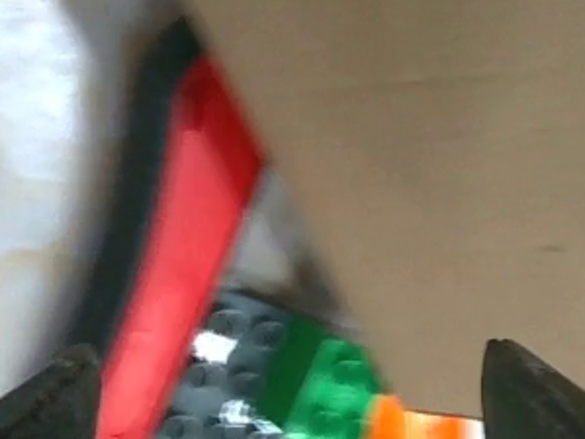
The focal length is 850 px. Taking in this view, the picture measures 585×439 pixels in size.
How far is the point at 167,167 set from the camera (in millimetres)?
199

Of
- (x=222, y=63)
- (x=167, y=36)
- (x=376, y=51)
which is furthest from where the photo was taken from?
(x=167, y=36)

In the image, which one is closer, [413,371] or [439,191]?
[439,191]

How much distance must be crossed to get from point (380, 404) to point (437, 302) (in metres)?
0.074

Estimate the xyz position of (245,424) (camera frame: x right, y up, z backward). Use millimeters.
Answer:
(-14, -61, -250)

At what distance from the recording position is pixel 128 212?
207mm

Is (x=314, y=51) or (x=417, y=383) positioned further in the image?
(x=417, y=383)

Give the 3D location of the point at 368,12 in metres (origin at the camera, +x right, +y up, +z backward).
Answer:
(0.014, 0.037, -0.153)

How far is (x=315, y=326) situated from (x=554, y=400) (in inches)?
5.41

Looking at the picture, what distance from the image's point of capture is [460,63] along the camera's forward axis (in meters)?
0.152

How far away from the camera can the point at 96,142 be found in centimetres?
20.6

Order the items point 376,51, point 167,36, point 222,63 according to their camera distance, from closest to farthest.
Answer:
point 376,51
point 222,63
point 167,36

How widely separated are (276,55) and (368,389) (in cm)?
11.8

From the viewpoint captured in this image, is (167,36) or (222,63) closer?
(222,63)

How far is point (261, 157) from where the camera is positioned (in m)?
0.214

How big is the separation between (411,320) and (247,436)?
0.073 metres

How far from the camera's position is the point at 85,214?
21.0 cm

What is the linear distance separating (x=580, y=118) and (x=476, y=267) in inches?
1.84

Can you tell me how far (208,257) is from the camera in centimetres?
21.1

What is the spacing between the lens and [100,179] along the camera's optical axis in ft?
0.688

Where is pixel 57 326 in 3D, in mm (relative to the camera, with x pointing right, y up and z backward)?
(-59, -27, -213)

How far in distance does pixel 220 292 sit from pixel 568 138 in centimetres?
11.2

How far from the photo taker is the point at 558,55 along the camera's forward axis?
14.2 cm
